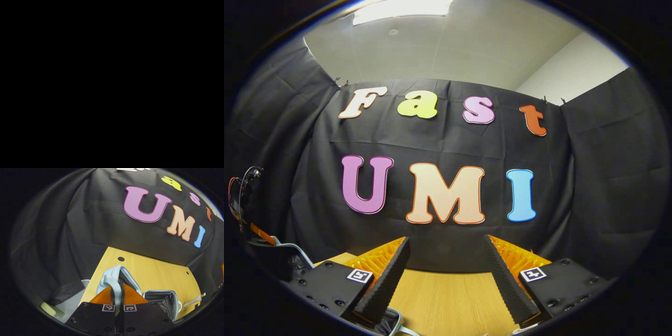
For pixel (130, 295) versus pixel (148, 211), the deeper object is pixel (148, 211).
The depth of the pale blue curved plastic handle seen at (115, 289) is 11.2 centimeters.
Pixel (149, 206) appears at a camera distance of 37.0 centimeters.
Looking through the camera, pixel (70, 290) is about 73.2 centimeters away.
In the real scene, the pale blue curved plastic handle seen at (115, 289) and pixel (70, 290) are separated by 96.7 centimeters, point to point.
